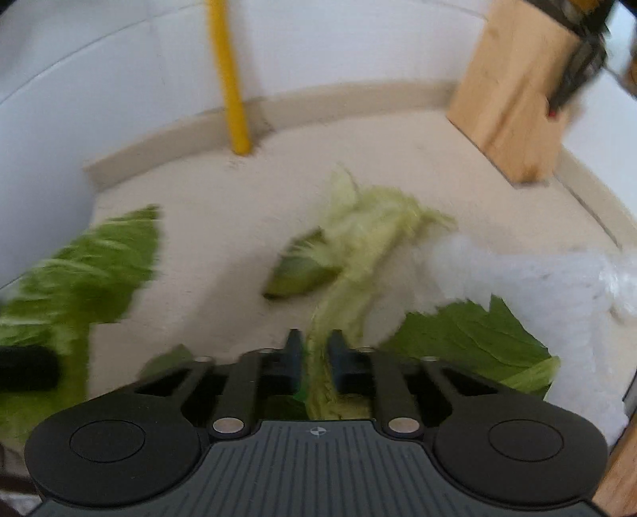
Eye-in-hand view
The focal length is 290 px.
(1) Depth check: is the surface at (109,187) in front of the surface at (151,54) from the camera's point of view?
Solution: Nope
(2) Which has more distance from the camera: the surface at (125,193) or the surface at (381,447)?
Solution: Of the two, the surface at (381,447) and the surface at (125,193), the farther is the surface at (125,193).
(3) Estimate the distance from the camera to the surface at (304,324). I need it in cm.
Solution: In camera coordinates, the surface at (304,324) has a depth of 19.1 cm.
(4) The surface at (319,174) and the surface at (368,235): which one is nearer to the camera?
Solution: For the surface at (319,174) versus the surface at (368,235), closer to the camera is the surface at (368,235).
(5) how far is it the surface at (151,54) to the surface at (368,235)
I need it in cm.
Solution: The vector from the surface at (151,54) to the surface at (368,235) has a length of 29.2 cm.
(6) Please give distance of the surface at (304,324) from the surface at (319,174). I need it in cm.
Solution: Between the surface at (304,324) and the surface at (319,174), the distance is 16.7 cm.
